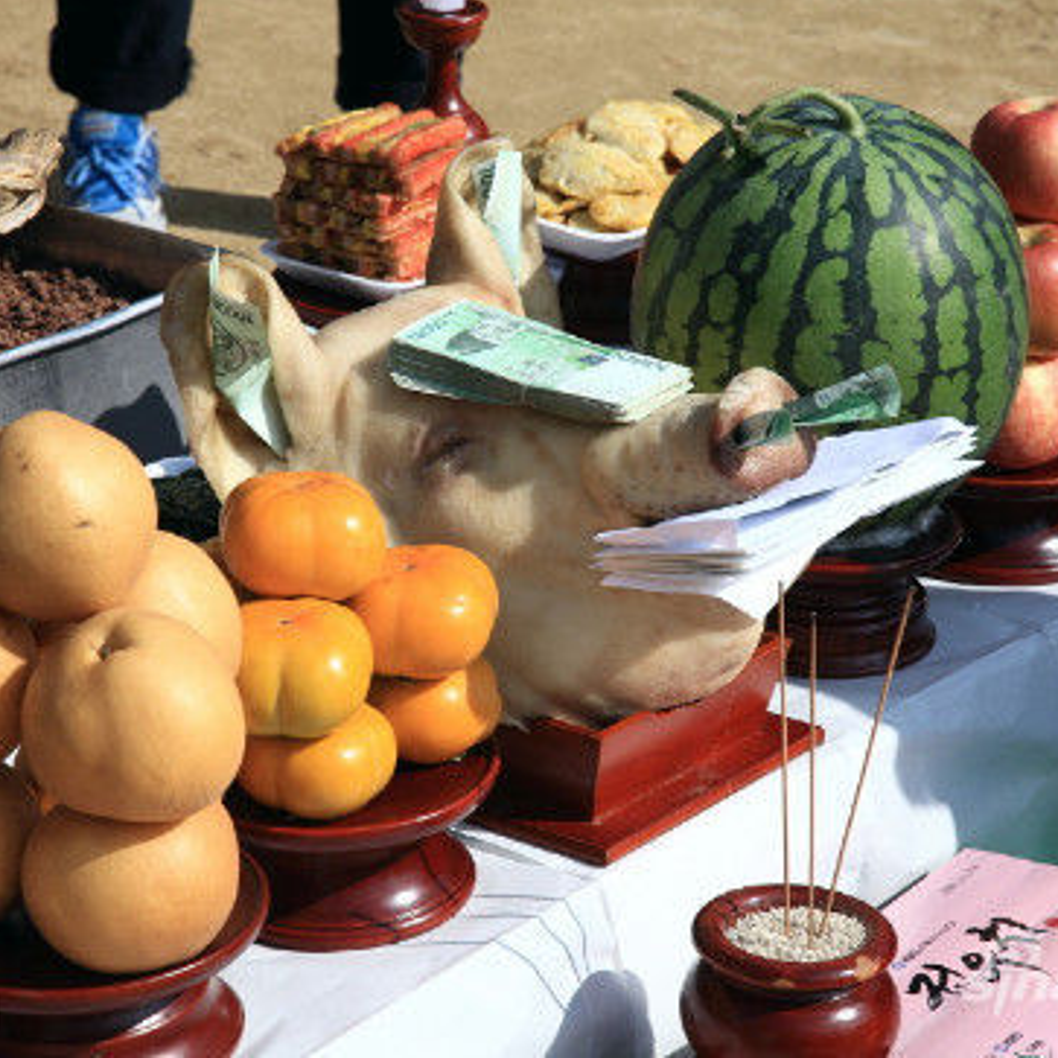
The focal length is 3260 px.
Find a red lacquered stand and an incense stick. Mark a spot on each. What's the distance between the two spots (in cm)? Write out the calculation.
Red lacquered stand: at (636, 767), depth ≈ 179.3 cm
Incense stick: at (782, 759), depth ≈ 173.9 cm
Offset across the image ≈ 7.7 cm
Depth offset = 179.3 - 173.9 = 5.4 cm
Straight-line distance = sqrt(offset across the image^2 + depth offset^2) = sqrt(7.7^2 + 5.4^2) = 9.4 cm
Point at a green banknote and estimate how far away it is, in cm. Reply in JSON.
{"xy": [529, 365], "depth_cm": 174.2}
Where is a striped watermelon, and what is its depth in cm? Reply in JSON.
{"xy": [837, 257], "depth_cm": 191.1}
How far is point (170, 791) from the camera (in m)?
1.50
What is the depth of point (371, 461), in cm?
178.2
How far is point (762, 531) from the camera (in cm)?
163.9
